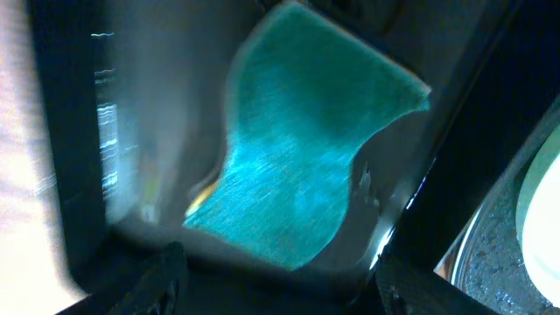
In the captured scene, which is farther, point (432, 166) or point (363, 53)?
point (432, 166)

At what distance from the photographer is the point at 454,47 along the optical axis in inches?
5.02

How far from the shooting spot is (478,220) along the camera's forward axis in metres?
0.166

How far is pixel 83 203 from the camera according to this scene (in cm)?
15.8

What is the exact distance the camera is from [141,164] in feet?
0.557

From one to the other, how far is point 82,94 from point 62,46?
0.077 feet

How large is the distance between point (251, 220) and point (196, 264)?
83 millimetres

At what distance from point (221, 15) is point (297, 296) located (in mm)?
186

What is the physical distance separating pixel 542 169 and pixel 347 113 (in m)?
0.116

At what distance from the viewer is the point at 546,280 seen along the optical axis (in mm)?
176

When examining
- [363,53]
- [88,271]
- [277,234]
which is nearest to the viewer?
[363,53]

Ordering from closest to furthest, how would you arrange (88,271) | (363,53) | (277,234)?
(363,53), (277,234), (88,271)

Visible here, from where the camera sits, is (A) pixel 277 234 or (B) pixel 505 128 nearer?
(B) pixel 505 128

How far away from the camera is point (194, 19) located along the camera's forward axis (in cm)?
13.2

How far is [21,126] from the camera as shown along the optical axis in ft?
0.553

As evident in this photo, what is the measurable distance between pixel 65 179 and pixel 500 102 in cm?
20.6

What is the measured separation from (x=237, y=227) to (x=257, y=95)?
2.79 inches

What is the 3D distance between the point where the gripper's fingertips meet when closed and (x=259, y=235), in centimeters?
5.6

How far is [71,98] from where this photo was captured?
12.9 cm

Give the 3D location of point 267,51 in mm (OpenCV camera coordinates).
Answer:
(-6, -41, 109)

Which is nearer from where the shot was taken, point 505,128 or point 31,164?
point 505,128

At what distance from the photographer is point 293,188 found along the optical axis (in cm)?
13.6

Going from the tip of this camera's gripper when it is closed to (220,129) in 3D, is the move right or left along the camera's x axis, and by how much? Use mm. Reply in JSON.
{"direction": "left", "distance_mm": 33}

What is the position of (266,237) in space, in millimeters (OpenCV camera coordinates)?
(-9, 42, 150)

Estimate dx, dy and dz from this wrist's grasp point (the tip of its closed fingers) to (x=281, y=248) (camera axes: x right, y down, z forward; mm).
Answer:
(0, 15, 57)

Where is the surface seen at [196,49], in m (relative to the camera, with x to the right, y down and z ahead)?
(-0.042, -0.053, 0.138)

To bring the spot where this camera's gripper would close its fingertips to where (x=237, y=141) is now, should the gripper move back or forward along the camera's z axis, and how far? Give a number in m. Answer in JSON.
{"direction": "forward", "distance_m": 0.034}
